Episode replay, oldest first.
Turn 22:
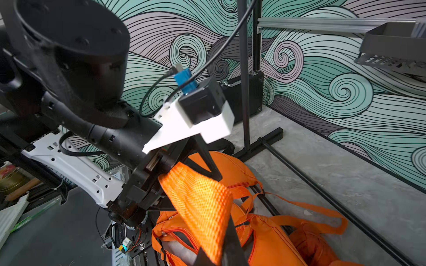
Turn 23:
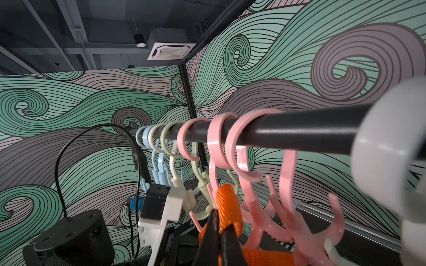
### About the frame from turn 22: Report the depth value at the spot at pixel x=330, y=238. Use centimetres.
39.1 centimetres

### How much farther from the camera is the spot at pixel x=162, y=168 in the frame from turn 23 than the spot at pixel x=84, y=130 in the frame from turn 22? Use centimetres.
8.8 centimetres

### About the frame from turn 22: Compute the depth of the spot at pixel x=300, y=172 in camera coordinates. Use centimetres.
53.8 centimetres

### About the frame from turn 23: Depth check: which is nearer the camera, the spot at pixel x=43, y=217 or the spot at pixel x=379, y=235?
the spot at pixel x=379, y=235

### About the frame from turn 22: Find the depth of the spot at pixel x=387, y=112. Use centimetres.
45.2 centimetres

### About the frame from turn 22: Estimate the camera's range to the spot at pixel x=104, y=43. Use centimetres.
10.8 centimetres

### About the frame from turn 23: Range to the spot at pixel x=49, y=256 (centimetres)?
17.0 centimetres

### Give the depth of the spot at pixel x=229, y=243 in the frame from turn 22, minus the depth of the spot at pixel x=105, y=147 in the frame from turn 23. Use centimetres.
-59.4 centimetres

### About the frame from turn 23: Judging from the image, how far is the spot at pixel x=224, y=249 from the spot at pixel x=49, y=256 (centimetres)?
22.6 centimetres

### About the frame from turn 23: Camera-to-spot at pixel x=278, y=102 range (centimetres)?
43.2 centimetres

